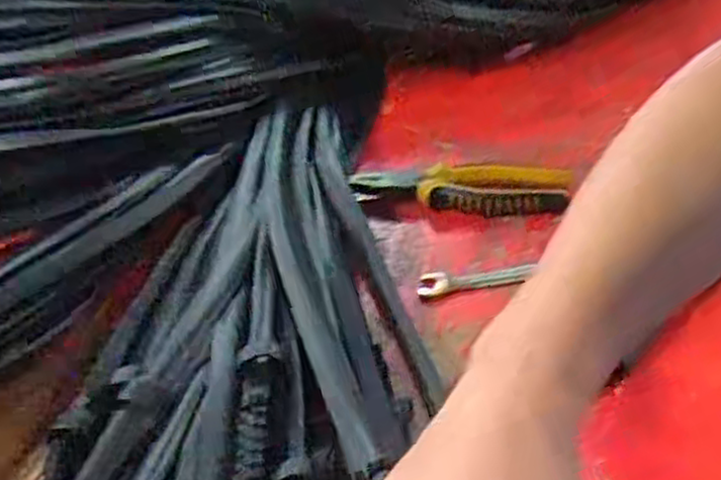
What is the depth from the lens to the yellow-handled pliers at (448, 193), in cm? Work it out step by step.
Opposite edges: (353, 190), (569, 190)
Physical size across the view: about 19.2 cm
Apparent size = 569 - 353 = 216 px
Focal length: about 770 px
Depth = focal length * physical size / apparent size = 770 * 19.2 / 216 = 68.4 cm
